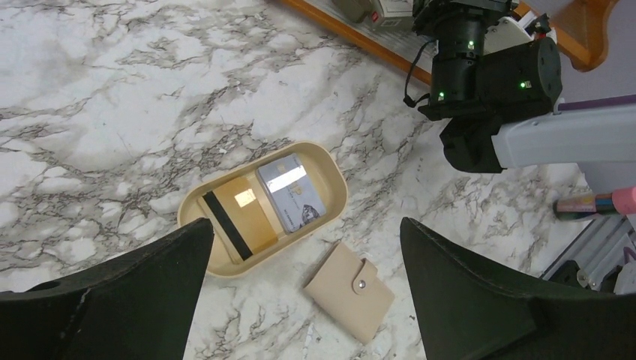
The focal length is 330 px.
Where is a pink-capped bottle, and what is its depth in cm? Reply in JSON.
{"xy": [600, 202], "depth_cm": 53.6}
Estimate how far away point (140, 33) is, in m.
0.382
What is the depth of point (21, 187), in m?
0.306
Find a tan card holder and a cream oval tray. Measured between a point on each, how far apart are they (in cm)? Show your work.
Tan card holder: at (349, 289), depth ≈ 39.2 cm
Cream oval tray: at (337, 176), depth ≈ 41.0 cm
Difference in the image plane ≈ 13.7 cm
Depth difference = 41.0 - 39.2 = 1.8 cm
Straight-line distance = √(difference in the image plane² + depth difference²) = √(13.7² + 1.8²) = 13.8 cm
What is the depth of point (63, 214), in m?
0.314
